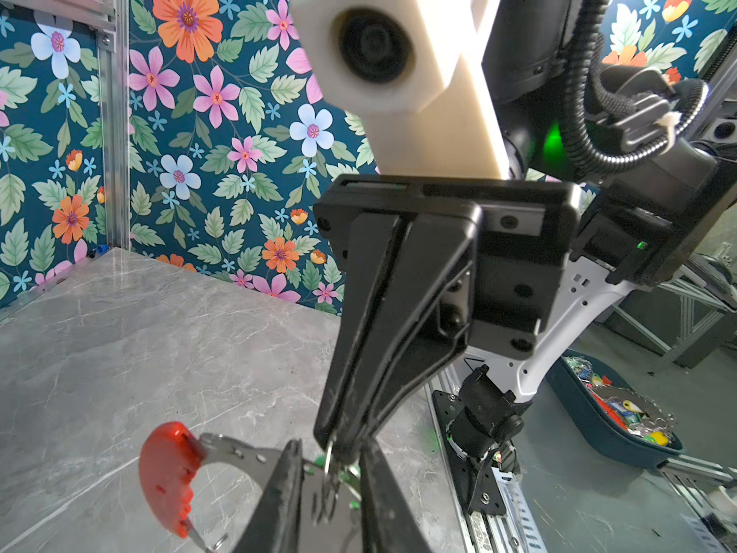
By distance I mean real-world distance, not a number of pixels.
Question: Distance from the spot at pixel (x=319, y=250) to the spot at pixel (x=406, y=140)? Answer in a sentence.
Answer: The spot at pixel (x=406, y=140) and the spot at pixel (x=319, y=250) sit about 617 mm from each other.

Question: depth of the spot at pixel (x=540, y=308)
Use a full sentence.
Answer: The distance from the camera to the spot at pixel (x=540, y=308) comes out to 132 mm.

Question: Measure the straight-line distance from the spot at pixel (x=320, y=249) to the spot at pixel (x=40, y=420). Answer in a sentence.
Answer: Taking depth into account, the spot at pixel (x=320, y=249) and the spot at pixel (x=40, y=420) are 530 mm apart.

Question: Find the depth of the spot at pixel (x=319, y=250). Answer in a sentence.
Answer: The spot at pixel (x=319, y=250) appears at a camera distance of 721 mm.

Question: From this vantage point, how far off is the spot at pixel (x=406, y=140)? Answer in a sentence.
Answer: From where the picture was taken, the spot at pixel (x=406, y=140) is about 119 mm away.

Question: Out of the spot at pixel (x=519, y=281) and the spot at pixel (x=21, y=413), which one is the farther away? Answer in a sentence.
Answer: In this photo, of the spot at pixel (x=519, y=281) and the spot at pixel (x=21, y=413), the more distant one is the spot at pixel (x=21, y=413).

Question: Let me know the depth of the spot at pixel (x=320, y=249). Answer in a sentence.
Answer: The spot at pixel (x=320, y=249) lies at roughly 722 mm from the camera.

